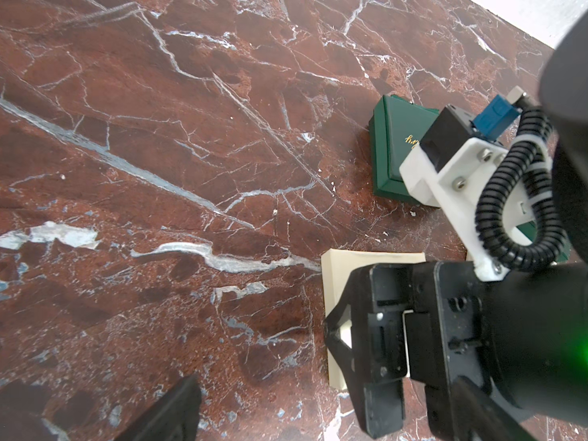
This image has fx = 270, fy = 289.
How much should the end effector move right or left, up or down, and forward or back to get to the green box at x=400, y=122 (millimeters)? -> 67 mm right, then 66 mm up, then 205 mm forward
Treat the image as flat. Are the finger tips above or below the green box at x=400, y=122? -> below
